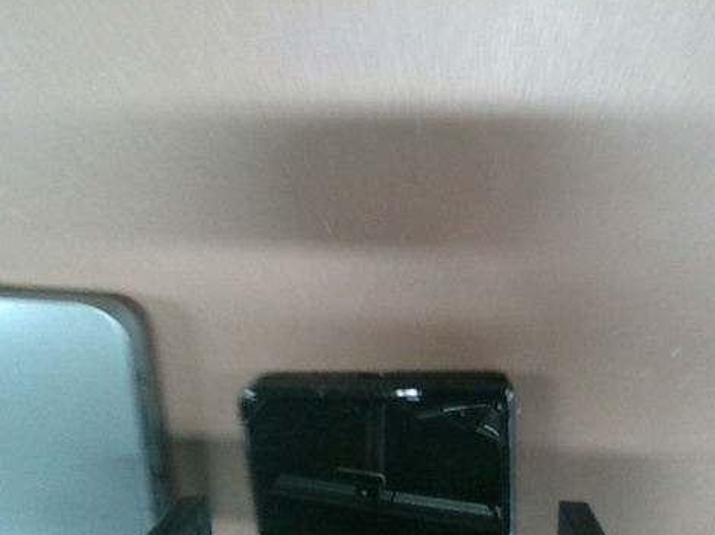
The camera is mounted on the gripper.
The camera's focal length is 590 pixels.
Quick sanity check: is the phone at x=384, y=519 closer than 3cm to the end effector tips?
Yes
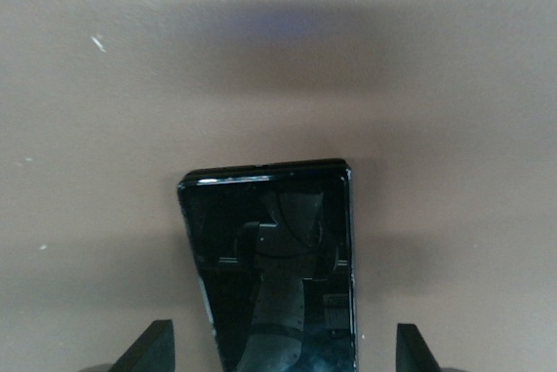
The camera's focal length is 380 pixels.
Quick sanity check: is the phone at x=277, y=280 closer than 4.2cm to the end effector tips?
Yes
